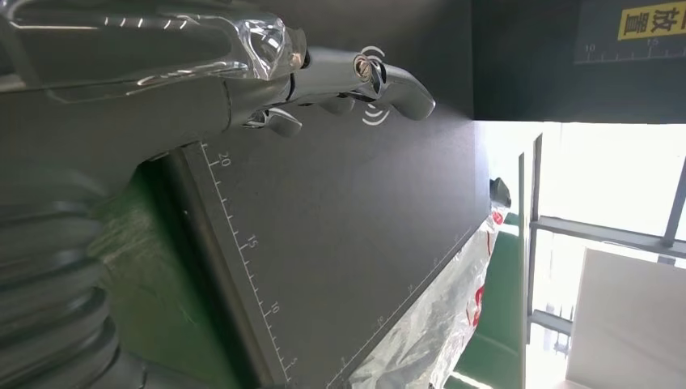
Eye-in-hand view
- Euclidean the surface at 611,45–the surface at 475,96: 4 in
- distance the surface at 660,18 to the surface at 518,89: 4 in
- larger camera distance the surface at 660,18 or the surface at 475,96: the surface at 475,96
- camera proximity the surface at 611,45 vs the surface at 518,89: the surface at 611,45
